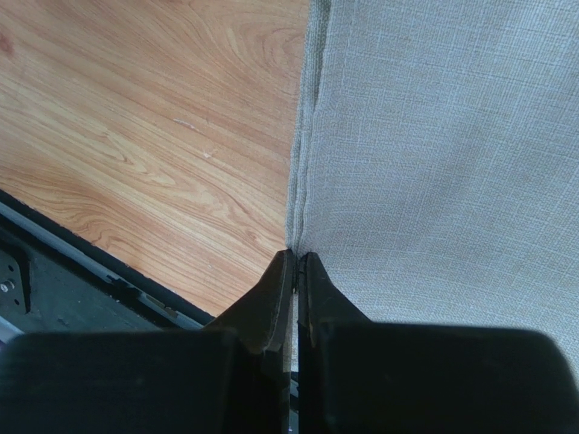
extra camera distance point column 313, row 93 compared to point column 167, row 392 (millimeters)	130
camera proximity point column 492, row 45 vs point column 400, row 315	point column 492, row 45
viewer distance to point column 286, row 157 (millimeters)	180
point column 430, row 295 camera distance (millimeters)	177
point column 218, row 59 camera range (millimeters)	174
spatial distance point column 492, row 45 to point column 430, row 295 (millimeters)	105
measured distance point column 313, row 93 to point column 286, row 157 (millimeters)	33
